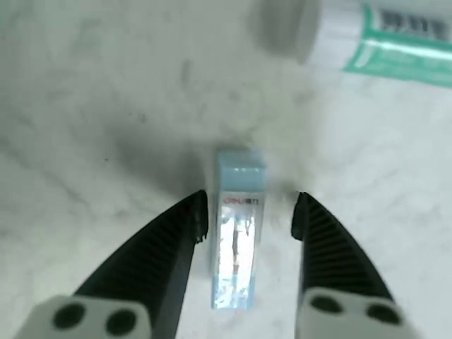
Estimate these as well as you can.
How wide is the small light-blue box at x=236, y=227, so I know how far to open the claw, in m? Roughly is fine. 0.02
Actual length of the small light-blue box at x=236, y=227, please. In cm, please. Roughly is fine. 7
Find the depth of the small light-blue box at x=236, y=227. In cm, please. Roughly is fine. 12
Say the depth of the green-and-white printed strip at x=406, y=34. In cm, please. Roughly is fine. 10
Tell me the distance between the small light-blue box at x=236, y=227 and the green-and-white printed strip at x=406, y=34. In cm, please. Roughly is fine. 9
